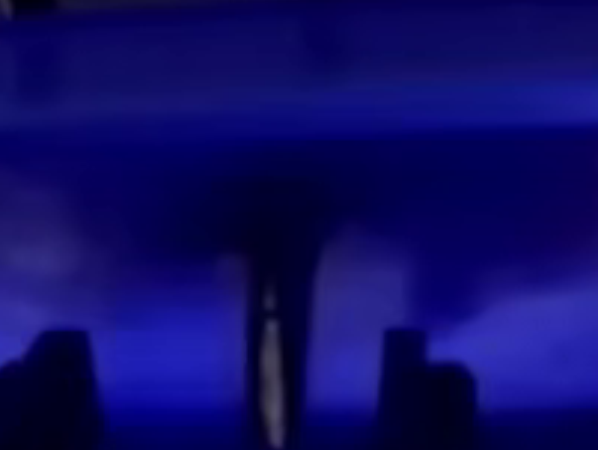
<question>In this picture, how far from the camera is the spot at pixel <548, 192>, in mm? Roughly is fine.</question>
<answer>183 millimetres.</answer>
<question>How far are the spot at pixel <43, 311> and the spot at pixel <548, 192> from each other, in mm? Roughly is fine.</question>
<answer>93 millimetres.</answer>
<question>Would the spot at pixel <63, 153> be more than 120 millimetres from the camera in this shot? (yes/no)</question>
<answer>Yes.</answer>
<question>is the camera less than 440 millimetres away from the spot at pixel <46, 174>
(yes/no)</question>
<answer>Yes.</answer>
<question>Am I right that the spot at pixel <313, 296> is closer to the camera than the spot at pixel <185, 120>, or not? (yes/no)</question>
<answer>No.</answer>
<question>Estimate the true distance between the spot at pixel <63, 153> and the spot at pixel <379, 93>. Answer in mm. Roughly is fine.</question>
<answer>96 millimetres.</answer>
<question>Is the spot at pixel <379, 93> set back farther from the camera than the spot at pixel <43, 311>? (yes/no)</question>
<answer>No.</answer>
